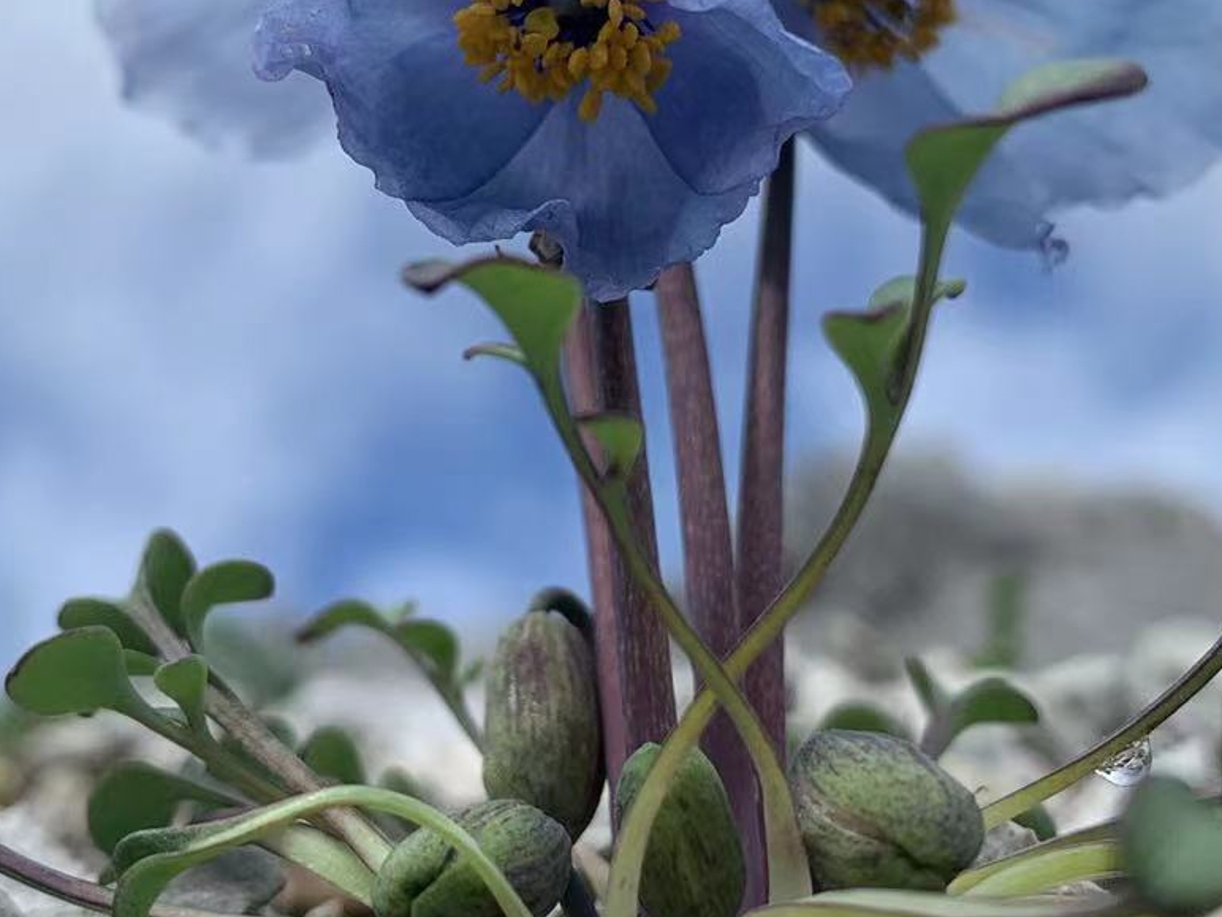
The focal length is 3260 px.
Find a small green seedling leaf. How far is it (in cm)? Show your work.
Location: (1013, 108)
Edges: (914, 187), (1135, 64)
Size in pixels = √((1135 − 914)² + (187 − 64)²) = 253 px
Real size ≈ 1.6 cm
Distance = focal length × real size ÷ size in pixels = 3260 × 1.6 ÷ 253 = 20.6 cm
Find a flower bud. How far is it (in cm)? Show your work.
Location: (545, 718)
Edges: (535, 608), (572, 833)
Size in pixels = √((572 − 535)² + (833 − 608)²) = 228 px
Real size ≈ 1.6 cm
Distance = focal length × real size ÷ size in pixels = 3260 × 1.6 ÷ 228 = 22.9 cm
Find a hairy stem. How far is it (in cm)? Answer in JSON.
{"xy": [643, 616], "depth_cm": 23.1}
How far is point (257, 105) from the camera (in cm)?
29.8
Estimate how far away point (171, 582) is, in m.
0.262
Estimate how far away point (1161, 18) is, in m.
0.271
